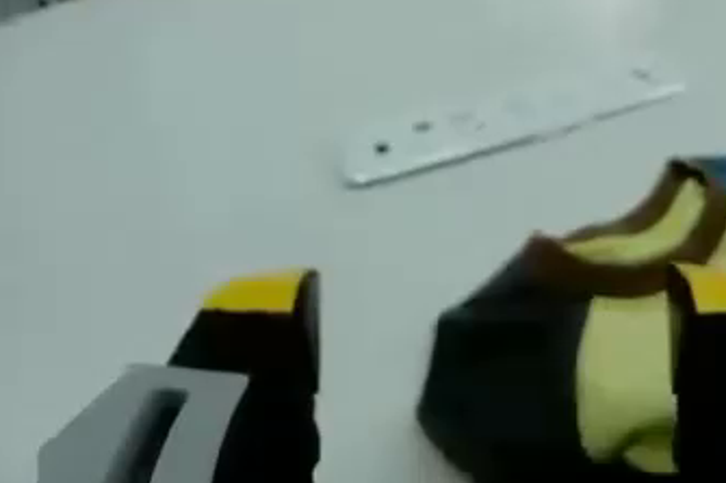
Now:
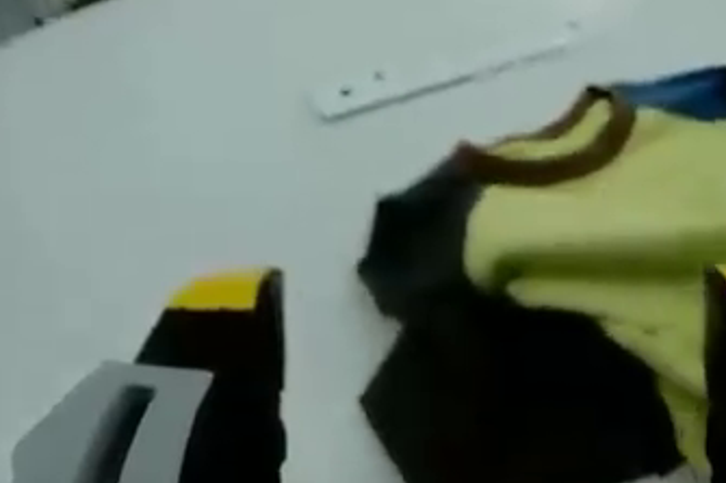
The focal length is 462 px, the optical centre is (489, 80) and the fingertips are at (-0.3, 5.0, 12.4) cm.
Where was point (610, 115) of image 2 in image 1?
[703, 203]
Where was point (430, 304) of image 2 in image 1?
[515, 467]
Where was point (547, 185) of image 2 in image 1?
[641, 295]
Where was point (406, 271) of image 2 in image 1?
[481, 417]
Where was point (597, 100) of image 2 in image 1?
[684, 181]
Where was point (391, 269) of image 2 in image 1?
[461, 414]
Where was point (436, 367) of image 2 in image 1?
out of view
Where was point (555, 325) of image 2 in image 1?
out of view
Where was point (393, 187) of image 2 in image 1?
[456, 298]
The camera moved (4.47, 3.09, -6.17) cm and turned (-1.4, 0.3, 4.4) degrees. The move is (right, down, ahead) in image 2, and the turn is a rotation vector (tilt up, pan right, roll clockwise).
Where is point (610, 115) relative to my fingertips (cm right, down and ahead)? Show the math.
Match in image 1: (703, 203)
Lens distortion: too large to triangulate
Estimated depth ~ 30.3 cm
Right of the camera ~ 8.1 cm
Down from the camera ~ 2.4 cm
Offset = (right, down, depth) - fingertips = (8.1, 2.4, 30.3) - (-0.3, 5.0, 12.4) = (8.4, -2.6, 17.9) cm
Is that point where the fingertips would close? no
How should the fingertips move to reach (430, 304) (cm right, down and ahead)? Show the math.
Match in image 1: (515, 467)
Lens distortion: too large to triangulate
Estimated depth ~ 17.0 cm
Right of the camera ~ -2.4 cm
Down from the camera ~ 9.1 cm
Offset = (right, down, depth) - fingertips = (-2.4, 9.1, 17.0) - (-0.3, 5.0, 12.4) = (-2.1, 4.1, 4.6) cm
Is that point where the fingertips would close? no
